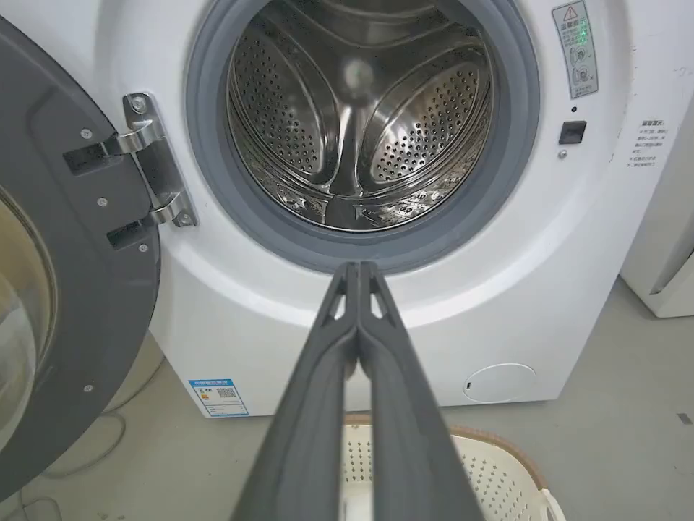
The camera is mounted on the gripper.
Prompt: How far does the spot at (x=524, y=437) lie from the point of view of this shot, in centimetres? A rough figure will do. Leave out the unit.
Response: 57

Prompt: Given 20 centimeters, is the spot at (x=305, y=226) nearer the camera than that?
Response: Nope

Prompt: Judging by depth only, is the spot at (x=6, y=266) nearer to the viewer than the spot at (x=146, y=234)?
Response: Yep

